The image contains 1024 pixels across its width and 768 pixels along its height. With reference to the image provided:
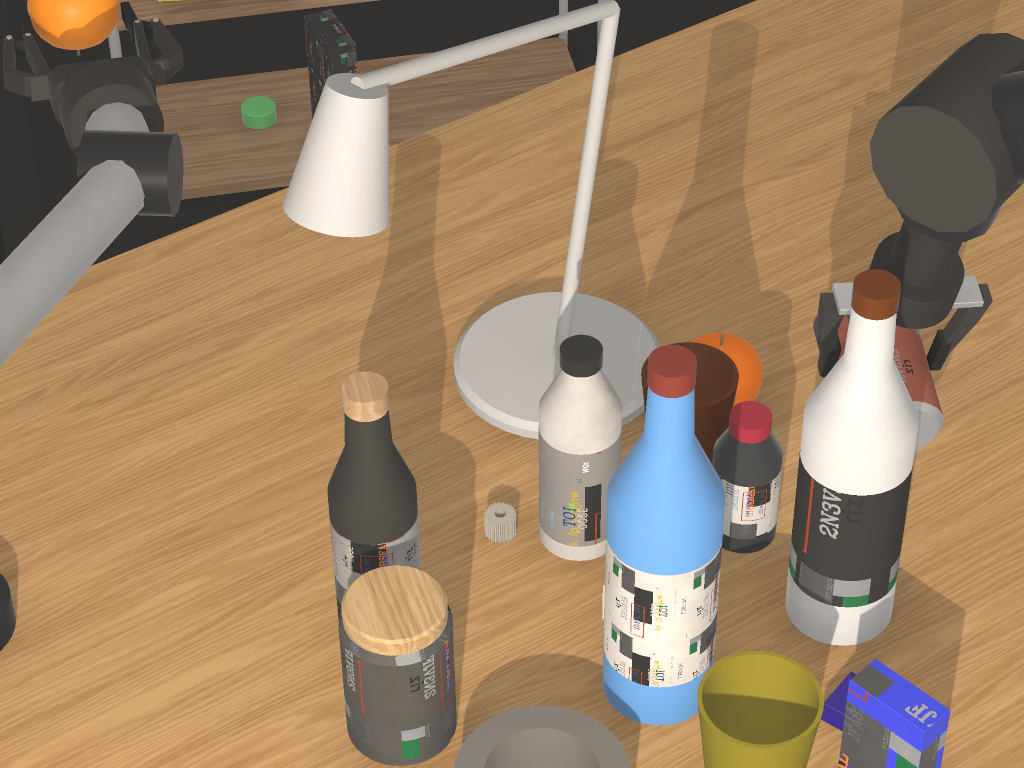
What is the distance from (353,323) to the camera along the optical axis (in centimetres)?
197.3

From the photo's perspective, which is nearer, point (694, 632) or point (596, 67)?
point (694, 632)

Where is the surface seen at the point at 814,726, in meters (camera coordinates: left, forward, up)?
(-0.189, 1.522, -0.214)

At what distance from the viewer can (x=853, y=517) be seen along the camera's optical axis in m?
1.627

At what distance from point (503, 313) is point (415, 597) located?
1.393 ft

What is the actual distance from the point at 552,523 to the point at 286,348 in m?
0.311

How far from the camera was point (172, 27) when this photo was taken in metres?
3.648

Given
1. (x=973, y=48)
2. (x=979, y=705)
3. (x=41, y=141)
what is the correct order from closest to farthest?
(x=973, y=48), (x=979, y=705), (x=41, y=141)

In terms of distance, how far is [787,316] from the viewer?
1.974 meters

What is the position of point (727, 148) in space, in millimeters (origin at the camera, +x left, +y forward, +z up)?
(-189, 2140, 207)

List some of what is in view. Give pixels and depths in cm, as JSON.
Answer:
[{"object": "box", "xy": [891, 723], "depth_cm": 156.3}, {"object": "gear", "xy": [500, 522], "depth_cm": 178.0}]

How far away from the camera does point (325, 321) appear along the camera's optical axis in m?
1.975

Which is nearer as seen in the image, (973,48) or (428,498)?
(973,48)

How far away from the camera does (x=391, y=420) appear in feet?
6.195

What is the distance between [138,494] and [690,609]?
0.470 metres

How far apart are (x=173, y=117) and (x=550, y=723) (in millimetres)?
2010

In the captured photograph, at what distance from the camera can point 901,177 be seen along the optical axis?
1547 mm

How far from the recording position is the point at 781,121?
2168 mm
